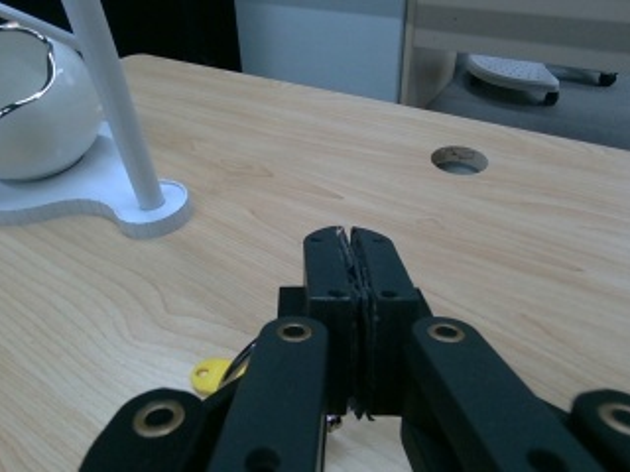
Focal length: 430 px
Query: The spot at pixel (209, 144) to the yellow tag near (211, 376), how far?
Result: Approx. 10.7 inches.
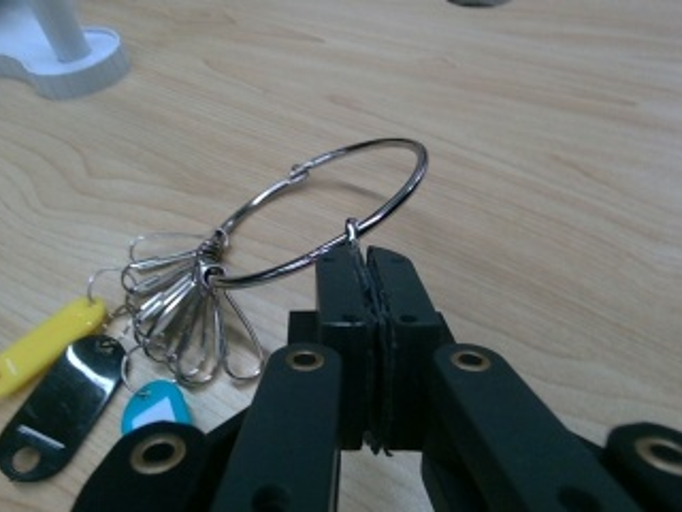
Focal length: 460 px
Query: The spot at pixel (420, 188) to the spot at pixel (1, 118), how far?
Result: Approx. 9.5 inches.
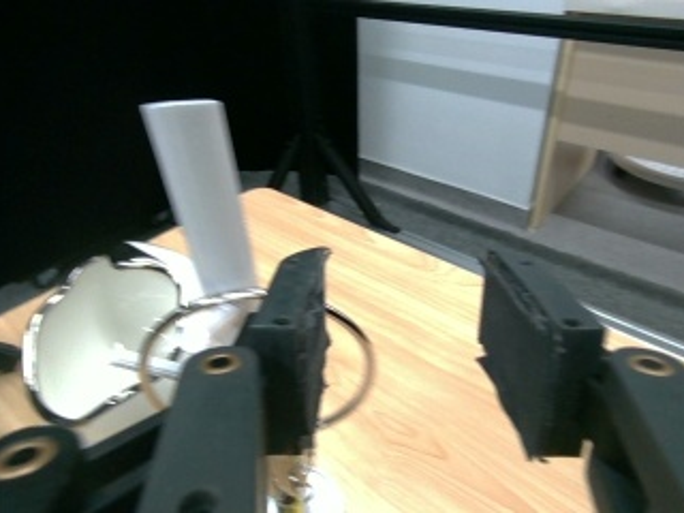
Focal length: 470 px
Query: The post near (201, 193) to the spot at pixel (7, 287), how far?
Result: Approx. 64.4 inches.
